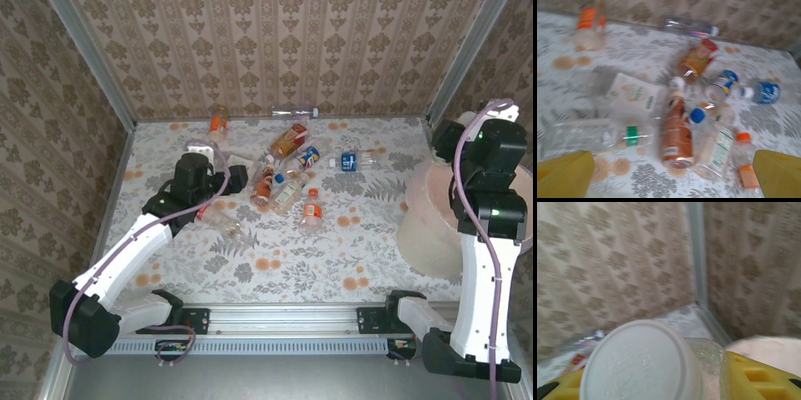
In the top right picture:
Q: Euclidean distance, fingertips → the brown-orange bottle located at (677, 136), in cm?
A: About 19.3 cm.
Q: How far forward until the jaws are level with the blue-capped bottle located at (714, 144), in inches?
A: About 6.5 in.
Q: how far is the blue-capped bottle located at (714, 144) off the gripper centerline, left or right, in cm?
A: Right: 8.1 cm.
